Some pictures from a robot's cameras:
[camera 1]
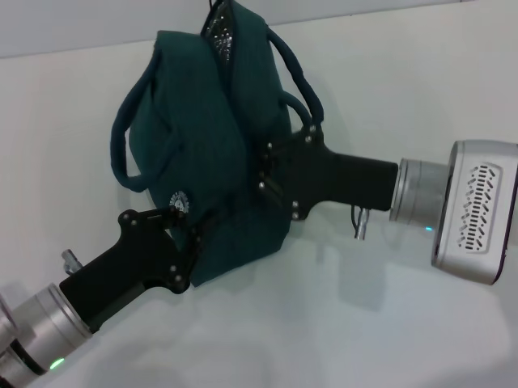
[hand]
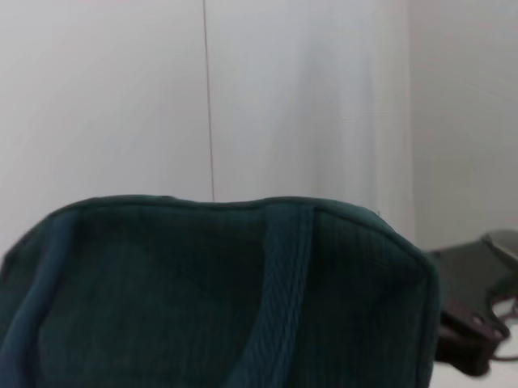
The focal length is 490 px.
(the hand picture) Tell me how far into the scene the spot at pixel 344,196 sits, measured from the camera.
Approximately 112 cm
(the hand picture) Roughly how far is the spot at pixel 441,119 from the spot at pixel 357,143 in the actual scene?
Approximately 53 cm
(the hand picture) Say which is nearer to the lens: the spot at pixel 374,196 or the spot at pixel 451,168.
The spot at pixel 374,196
